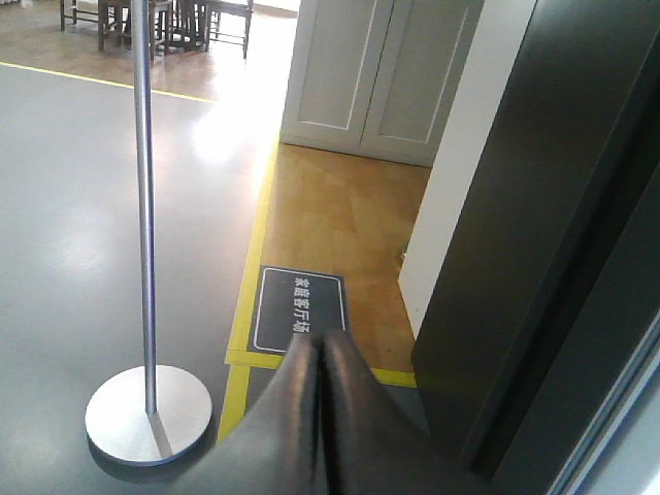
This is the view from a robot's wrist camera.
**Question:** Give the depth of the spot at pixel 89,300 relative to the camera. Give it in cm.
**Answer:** Roughly 159.2 cm.

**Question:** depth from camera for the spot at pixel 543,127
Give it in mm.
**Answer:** Roughly 955 mm.

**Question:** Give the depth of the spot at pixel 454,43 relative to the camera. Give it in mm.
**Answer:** Roughly 2901 mm.

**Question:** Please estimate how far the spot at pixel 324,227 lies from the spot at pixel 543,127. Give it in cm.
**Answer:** Roughly 139.1 cm.

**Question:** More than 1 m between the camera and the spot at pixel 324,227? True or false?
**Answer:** True.

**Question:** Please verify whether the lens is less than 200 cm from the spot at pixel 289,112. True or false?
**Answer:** False.

